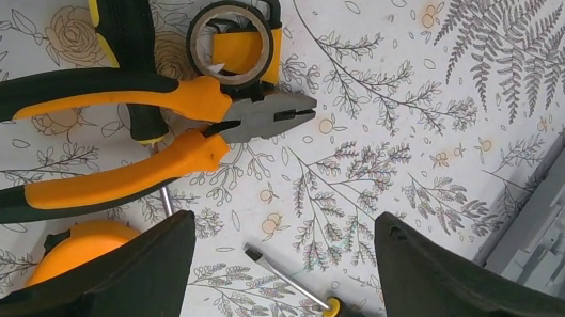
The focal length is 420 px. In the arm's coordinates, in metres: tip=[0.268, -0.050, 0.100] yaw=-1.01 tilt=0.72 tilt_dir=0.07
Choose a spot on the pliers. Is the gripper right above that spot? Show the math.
Pliers: at (265, 114)
Where the gripper would land: (222, 162)
Error right in the picture ≈ 0.020 m
Error up in the picture ≈ 0.028 m
Picture right, in the arm's axes = (cos(yaw), sin(yaw)) = (cos(-1.01), sin(-1.01)) = (0.532, -0.847)
Picture up, in the arm's axes = (-sin(yaw), cos(yaw)) = (0.847, 0.532)
Move = error right * picture right + error up * picture up = 0.020 * (0.532, -0.847) + 0.028 * (0.847, 0.532) = (0.034, -0.002) m
Target = tip + move = (0.268, -0.050) + (0.034, -0.002) = (0.302, -0.052) m
Distance to move = sqrt(0.034^2 + (-0.002)^2) = 0.034 m
Lined up (within 0.02 m)? 0.034 >= 0.02, so no
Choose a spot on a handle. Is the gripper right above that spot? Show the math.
Handle: at (194, 152)
Where the gripper would land: (222, 162)
Error right in the picture ≈ -0.019 m
Error up in the picture ≈ 0.013 m
Picture right, in the arm's axes = (cos(yaw), sin(yaw)) = (cos(-1.01), sin(-1.01)) = (0.532, -0.847)
Picture up, in the arm's axes = (-sin(yaw), cos(yaw)) = (0.847, 0.532)
Move = error right * picture right + error up * picture up = -0.019 * (0.532, -0.847) + 0.013 * (0.847, 0.532) = (0.001, 0.023) m
Target = tip + move = (0.268, -0.050) + (0.001, 0.023) = (0.269, -0.027) m
Distance to move = sqrt(0.001^2 + 0.023^2) = 0.023 m
Lined up (within 0.02 m)? 0.023 >= 0.02, so no
